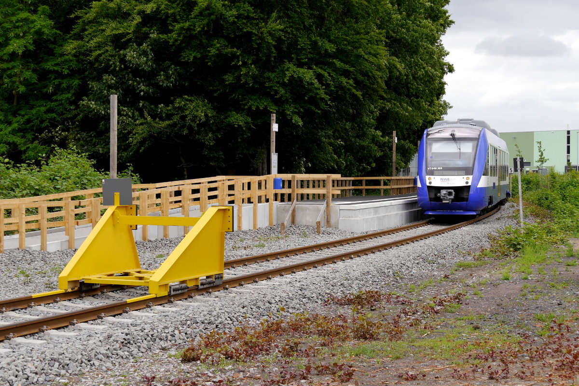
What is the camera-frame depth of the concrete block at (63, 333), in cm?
681.6
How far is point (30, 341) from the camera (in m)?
6.473
